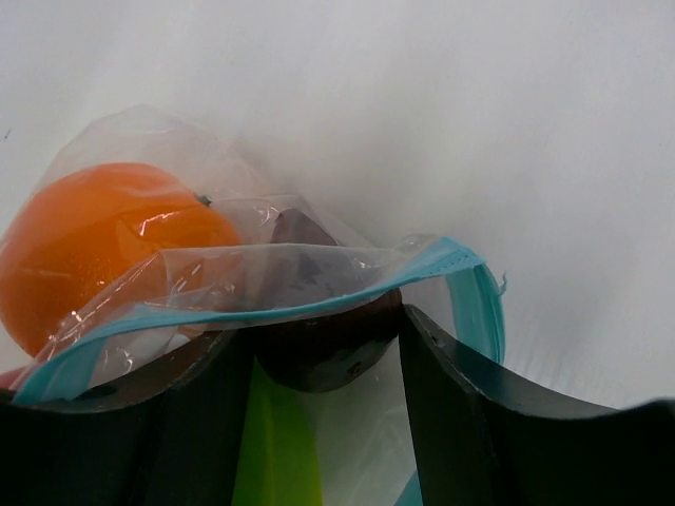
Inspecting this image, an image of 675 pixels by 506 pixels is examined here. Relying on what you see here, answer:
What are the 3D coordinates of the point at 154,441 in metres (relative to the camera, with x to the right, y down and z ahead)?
(-0.028, 0.028, 0.063)

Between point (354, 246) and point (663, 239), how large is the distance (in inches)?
4.57

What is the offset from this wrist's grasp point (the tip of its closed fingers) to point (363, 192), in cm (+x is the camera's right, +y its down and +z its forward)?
(1.5, -4.7, 2.6)

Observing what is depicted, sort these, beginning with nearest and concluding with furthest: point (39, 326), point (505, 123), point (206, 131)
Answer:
point (39, 326) < point (505, 123) < point (206, 131)

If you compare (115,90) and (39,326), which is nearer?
(39,326)

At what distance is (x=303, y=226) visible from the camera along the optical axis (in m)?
0.130

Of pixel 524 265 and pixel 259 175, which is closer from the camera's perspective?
pixel 524 265

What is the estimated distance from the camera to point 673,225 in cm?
15.2

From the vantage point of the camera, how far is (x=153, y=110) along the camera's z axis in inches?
7.91

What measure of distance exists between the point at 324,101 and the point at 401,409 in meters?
0.135

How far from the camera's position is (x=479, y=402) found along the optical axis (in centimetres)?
7.0

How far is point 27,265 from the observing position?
0.110 metres

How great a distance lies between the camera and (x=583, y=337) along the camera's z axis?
0.151 meters

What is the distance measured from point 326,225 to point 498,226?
0.070 meters

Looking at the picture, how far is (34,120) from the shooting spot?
0.212m

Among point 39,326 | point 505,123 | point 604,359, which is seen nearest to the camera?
point 39,326

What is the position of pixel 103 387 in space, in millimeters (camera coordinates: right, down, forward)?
(-43, 24, 76)

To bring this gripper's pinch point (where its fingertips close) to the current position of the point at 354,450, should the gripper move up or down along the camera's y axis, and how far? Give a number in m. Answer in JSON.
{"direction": "down", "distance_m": 0.054}

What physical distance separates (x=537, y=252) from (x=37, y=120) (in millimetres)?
249

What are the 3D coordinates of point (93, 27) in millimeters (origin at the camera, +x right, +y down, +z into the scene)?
(-130, -122, 217)

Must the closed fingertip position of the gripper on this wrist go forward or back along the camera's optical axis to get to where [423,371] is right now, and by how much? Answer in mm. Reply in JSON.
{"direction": "back", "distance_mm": 40}

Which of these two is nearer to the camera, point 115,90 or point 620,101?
point 620,101

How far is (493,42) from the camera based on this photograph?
0.177 metres

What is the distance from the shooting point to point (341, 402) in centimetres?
16.2

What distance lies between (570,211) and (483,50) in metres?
0.079

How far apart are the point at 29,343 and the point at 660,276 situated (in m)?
0.208

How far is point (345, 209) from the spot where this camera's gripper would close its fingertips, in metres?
0.048
